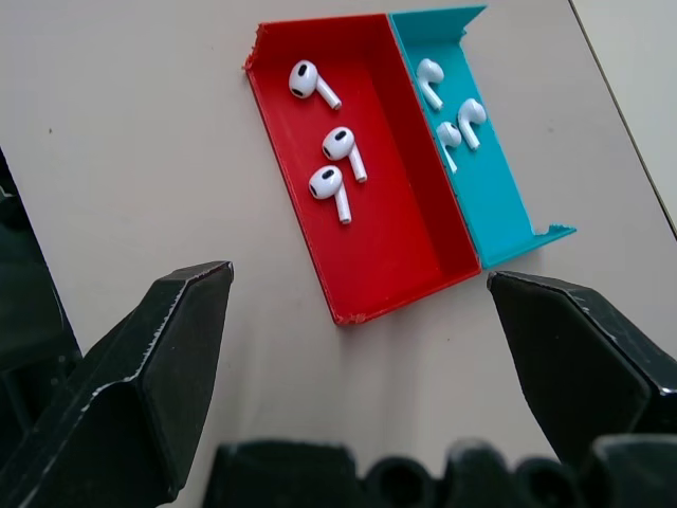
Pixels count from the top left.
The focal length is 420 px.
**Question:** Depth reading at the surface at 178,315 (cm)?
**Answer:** 6.7

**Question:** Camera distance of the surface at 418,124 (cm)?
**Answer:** 21.9

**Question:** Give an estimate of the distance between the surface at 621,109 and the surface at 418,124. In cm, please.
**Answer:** 20.9

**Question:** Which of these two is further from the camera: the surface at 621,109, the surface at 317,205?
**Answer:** surface at 621,109

